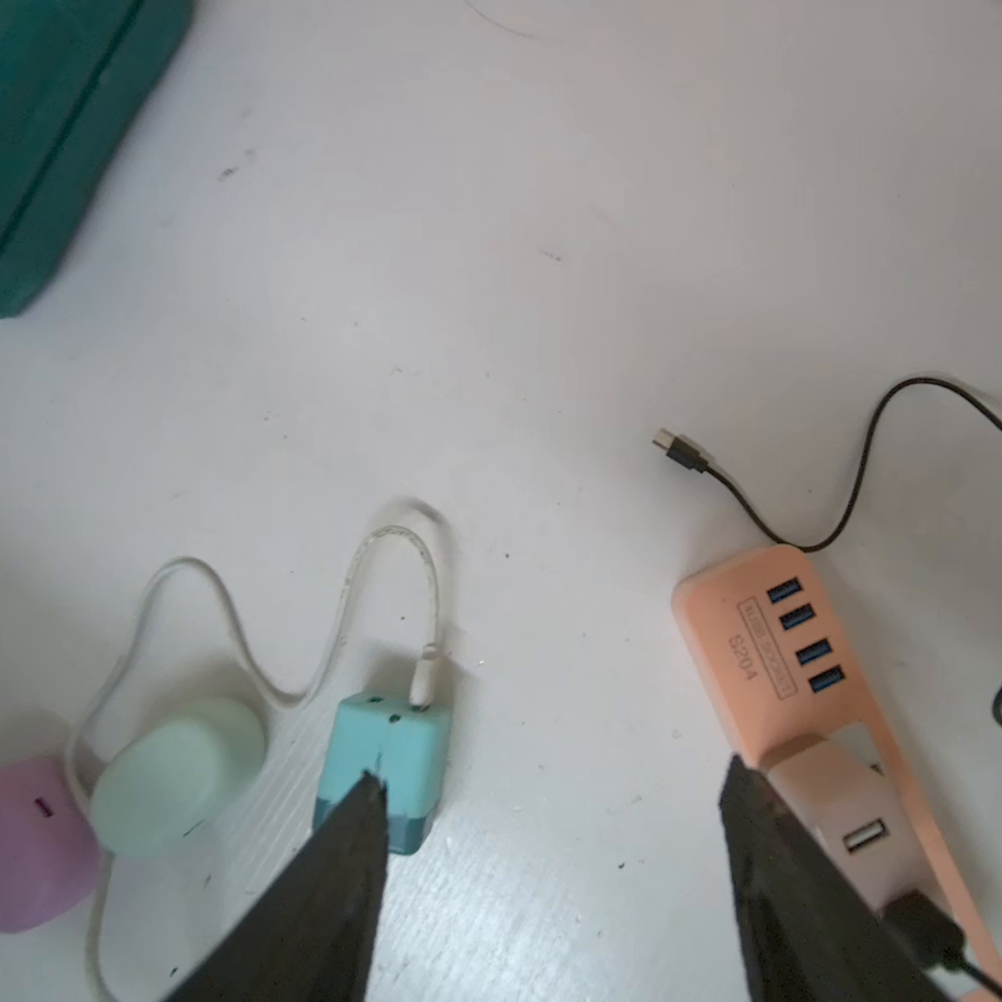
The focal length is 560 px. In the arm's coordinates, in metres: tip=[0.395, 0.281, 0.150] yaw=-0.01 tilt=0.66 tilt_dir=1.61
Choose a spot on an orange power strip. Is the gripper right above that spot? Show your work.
Orange power strip: pixel (707, 607)
Going straight down, the gripper lands at: (565, 694)
Offset right in the image ≈ 0.052 m
Offset up in the image ≈ 0.034 m
Image right, in the arm's axes = (cos(yaw), sin(yaw)) = (cos(-0.01), sin(-0.01)) = (1.000, -0.010)
Image up, in the arm's axes = (-sin(yaw), cos(yaw)) = (0.010, 1.000)
Move = offset right · image right + offset up · image up = 0.052 · (1.000, -0.010) + 0.034 · (0.010, 1.000) = (0.052, 0.033) m
Goal = tip + move = (0.395, 0.281) + (0.052, 0.033) = (0.447, 0.314) m
Distance to move = √(0.052² + 0.033²) = 0.062 m
Lined up (within 0.02 m)? 0.062 ≥ 0.02, so no
